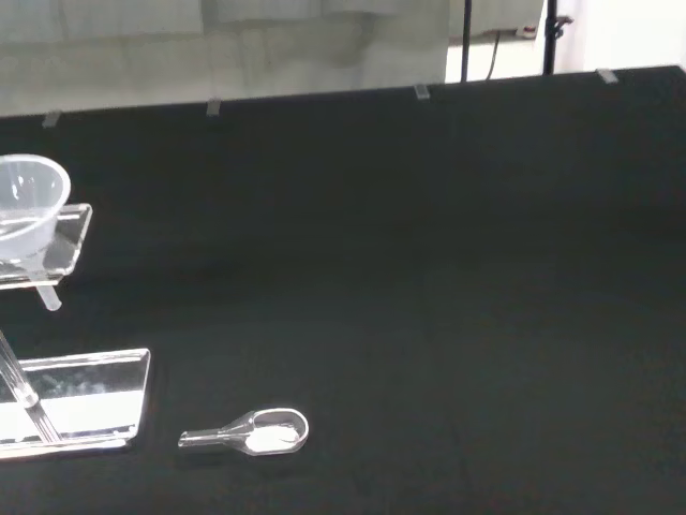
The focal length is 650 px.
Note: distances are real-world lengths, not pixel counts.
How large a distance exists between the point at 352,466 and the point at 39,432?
265 mm

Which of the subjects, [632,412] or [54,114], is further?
[54,114]

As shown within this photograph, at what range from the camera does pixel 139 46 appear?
1.27m

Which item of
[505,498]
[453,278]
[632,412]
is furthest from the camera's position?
[453,278]

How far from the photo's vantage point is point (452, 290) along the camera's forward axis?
67.3cm

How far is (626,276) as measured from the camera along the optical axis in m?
0.68

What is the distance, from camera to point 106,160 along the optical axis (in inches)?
34.08

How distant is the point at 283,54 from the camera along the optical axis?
4.338 feet

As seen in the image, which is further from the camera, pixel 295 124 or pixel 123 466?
pixel 295 124

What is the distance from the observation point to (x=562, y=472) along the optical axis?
520 mm

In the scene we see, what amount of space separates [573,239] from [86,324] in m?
0.52

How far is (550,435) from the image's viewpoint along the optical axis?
0.55 metres

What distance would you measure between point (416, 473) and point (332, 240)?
29.5 cm

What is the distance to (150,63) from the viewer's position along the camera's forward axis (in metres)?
1.30

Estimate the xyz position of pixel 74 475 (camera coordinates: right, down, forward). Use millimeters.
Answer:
(-216, 174, 528)

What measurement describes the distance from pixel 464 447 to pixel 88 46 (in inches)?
42.77

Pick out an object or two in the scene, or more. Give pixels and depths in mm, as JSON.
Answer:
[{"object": "funnel", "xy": [27, 204], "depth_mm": 463}]

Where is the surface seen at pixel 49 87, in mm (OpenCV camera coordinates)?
(-593, -343, 1325)
